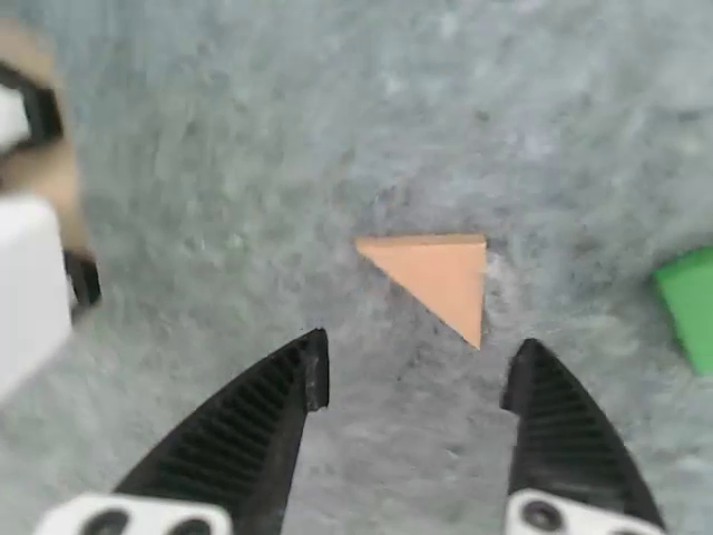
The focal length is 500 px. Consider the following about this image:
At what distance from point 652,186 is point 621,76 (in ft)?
0.101

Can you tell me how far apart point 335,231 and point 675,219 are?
0.094 m

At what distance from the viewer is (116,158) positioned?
146mm

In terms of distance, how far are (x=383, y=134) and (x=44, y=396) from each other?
0.155 m

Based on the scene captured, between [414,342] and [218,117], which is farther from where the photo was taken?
[414,342]

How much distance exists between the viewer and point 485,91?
129 mm

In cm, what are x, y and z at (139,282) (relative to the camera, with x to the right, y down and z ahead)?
(-7.3, 0.5, 16.2)

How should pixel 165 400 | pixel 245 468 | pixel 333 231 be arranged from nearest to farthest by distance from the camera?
pixel 245 468
pixel 333 231
pixel 165 400

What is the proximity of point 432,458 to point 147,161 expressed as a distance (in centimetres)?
13.7

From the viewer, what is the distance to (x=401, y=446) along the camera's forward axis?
0.593 ft

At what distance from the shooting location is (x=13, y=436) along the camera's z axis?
0.633ft

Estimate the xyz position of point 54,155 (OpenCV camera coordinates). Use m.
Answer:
(-0.092, -0.033, 0.148)

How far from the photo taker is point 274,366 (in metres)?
0.111

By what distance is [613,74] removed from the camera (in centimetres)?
12.5

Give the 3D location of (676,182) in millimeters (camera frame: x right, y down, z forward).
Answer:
(83, -23, 134)

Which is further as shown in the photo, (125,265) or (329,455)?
(329,455)

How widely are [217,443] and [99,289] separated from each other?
99mm

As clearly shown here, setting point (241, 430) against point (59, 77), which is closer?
point (241, 430)

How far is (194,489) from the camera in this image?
0.079m

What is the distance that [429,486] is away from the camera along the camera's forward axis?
0.613 feet

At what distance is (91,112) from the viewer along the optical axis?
0.142m

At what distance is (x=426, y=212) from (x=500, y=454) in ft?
0.306

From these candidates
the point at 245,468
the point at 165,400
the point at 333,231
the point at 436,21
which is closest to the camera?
the point at 245,468
